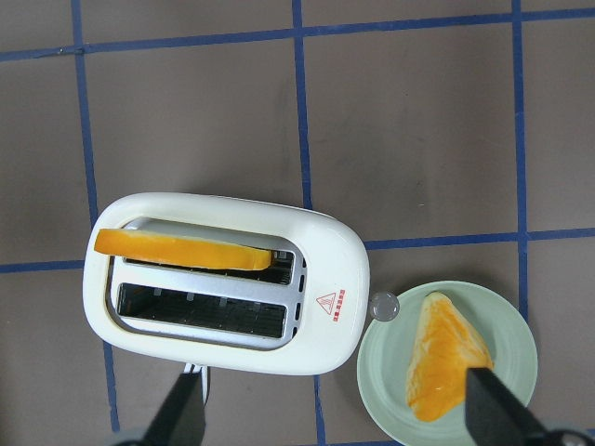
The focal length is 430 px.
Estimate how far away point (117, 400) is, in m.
0.515
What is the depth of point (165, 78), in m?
0.479
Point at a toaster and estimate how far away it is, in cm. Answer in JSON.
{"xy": [288, 318], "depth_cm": 33.3}
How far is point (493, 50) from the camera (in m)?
0.468
